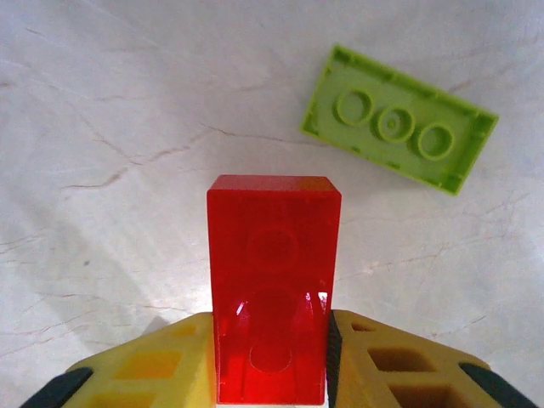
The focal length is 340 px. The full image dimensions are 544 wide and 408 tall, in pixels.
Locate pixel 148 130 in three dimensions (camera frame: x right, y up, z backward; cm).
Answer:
(-4.8, 3.0, -13.3)

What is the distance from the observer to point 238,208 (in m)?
0.078

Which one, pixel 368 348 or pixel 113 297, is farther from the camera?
pixel 113 297

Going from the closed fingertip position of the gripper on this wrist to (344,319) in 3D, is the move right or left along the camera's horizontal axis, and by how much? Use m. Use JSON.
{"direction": "right", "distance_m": 0.018}

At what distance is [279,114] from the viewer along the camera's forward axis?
13.0 centimetres

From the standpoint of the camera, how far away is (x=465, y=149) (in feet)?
0.408

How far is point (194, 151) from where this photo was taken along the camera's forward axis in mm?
134

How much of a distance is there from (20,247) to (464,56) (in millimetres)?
199

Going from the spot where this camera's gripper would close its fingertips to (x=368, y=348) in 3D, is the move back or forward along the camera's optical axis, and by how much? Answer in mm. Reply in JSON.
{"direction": "back", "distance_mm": 23}

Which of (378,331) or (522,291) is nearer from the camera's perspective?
(378,331)

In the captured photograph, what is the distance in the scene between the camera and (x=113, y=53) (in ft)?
0.414

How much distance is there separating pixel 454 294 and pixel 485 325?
0.022 m

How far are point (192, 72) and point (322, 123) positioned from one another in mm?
53

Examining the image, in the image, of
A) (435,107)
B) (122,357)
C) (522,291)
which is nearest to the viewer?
(122,357)

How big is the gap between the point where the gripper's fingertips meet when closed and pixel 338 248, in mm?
60

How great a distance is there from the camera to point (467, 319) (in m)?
0.150

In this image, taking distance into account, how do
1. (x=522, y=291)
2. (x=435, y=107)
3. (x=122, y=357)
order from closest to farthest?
(x=122, y=357) < (x=435, y=107) < (x=522, y=291)

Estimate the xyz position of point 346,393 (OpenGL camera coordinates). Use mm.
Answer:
(16, -38, -67)

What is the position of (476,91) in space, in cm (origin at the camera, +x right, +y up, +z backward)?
(8.0, 4.4, -12.7)

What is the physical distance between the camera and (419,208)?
0.138 metres

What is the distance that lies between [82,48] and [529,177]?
0.184 meters

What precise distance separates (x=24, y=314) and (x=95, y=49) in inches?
4.83

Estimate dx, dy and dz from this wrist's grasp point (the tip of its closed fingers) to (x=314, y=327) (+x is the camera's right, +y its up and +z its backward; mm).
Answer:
(10, 4, 8)

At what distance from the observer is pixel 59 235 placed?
14.4 cm

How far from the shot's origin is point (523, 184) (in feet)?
0.444

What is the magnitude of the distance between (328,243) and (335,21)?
0.290 ft

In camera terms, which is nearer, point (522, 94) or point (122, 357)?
point (122, 357)
